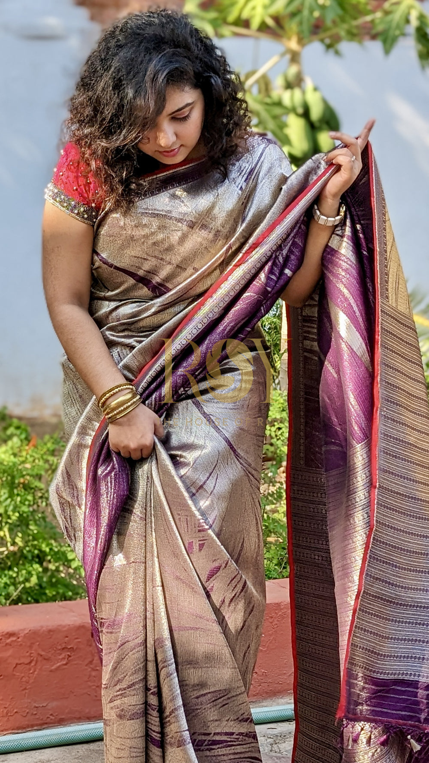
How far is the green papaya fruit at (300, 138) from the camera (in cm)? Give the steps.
Opposite edges: (293, 112), (305, 159)
Physical size ~ 24.1 cm
Size in the image = sqrt((305 - 293)**2 + (159 - 112)**2) = 49 px
Focal length ~ 920 px
Distance = focal length * physical size / size in the image = 920 * 24.1 / 49 = 452.5 cm
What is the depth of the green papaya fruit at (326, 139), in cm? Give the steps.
Opposite edges: (325, 129), (325, 152)
Physical size ~ 11.4 cm
Size in the image = 152 - 129 = 23 px
Distance = focal length * physical size / size in the image = 920 * 11.4 / 23 = 456.0 cm
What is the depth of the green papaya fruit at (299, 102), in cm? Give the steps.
Opposite edges: (296, 86), (300, 115)
Physical size ~ 14.2 cm
Size in the image = sqrt((300 - 296)**2 + (115 - 86)**2) = 29 px
Distance = focal length * physical size / size in the image = 920 * 14.2 / 29 = 450.5 cm
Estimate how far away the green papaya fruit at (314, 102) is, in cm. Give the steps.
Opposite edges: (307, 84), (318, 126)
Physical size ~ 21.6 cm
Size in the image = sqrt((318 - 307)**2 + (126 - 84)**2) = 43 px
Distance = focal length * physical size / size in the image = 920 * 21.6 / 43 = 462.1 cm
